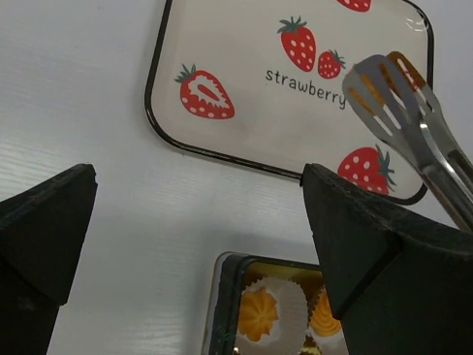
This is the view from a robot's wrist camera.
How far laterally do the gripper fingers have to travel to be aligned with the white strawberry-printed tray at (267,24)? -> 6.6 cm right
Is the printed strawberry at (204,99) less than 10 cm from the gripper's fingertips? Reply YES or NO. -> NO
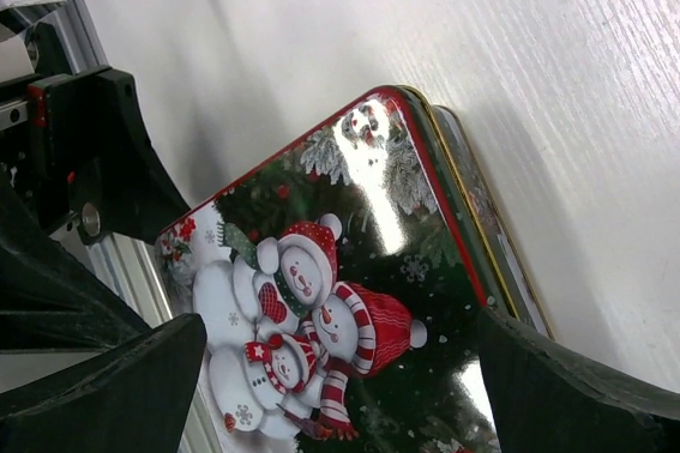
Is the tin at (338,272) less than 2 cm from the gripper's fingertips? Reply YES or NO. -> NO
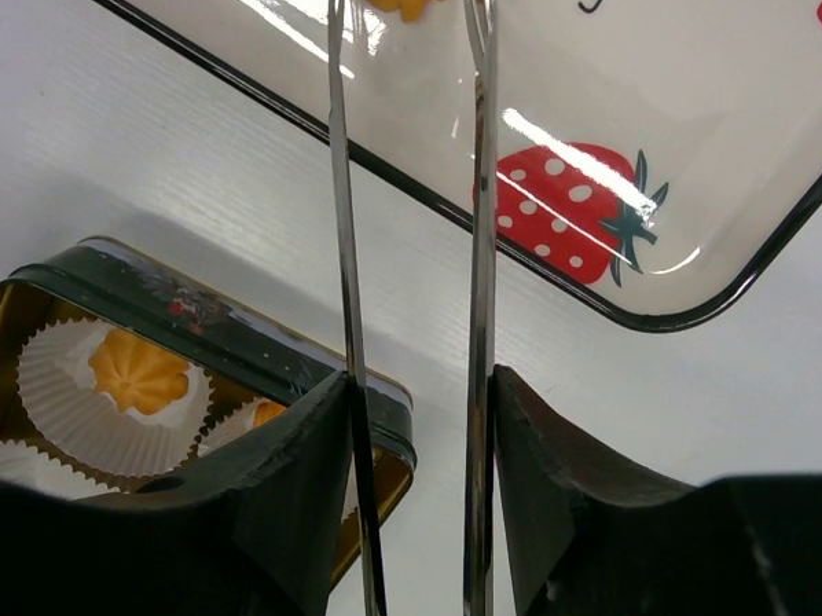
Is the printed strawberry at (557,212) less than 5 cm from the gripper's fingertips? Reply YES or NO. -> NO
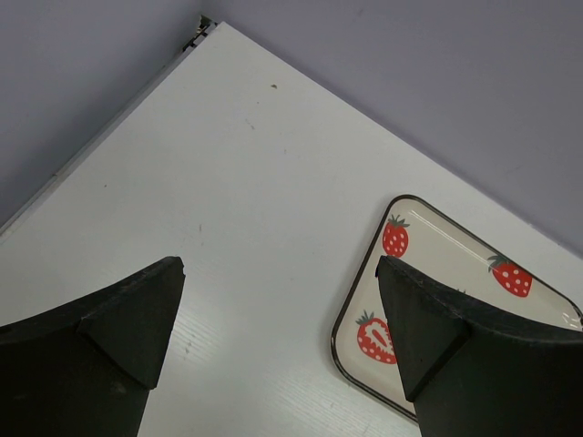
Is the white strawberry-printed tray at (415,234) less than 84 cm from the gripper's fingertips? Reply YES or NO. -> YES
